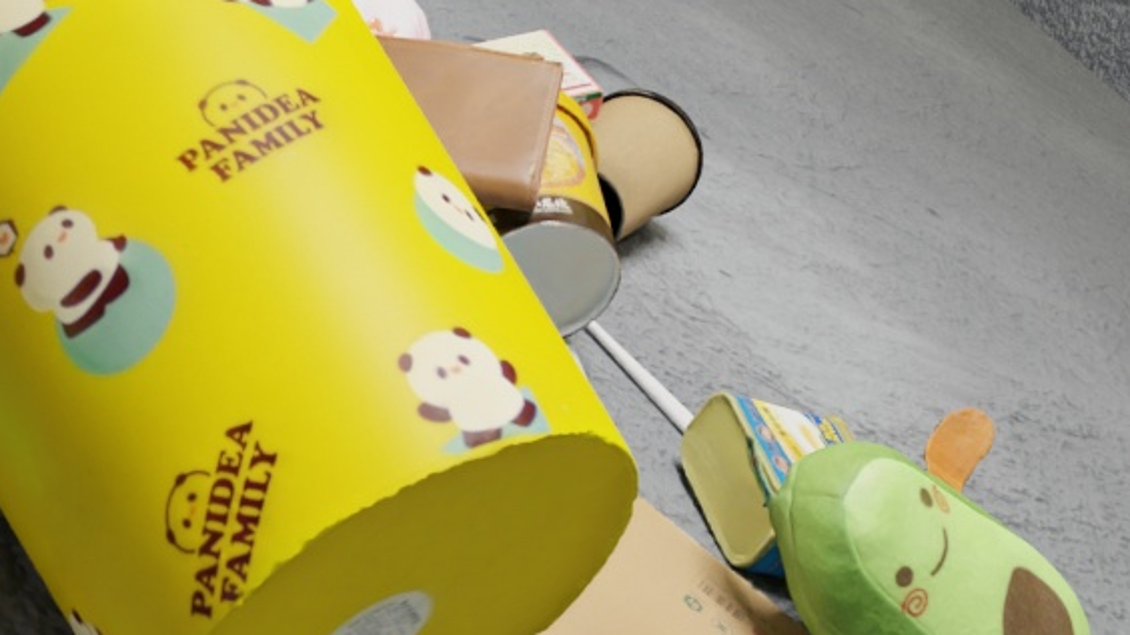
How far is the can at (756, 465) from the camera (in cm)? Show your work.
Edges: (826, 416), (745, 574)
True span ≈ 9.4 cm
Apparent span = sqrt((826 - 745)^2 + (574 - 416)^2) = 178 px
Focal length ≈ 1840 px
Depth = focal length * true span / apparent span = 1840 * 9.4 / 178 = 97.2 cm
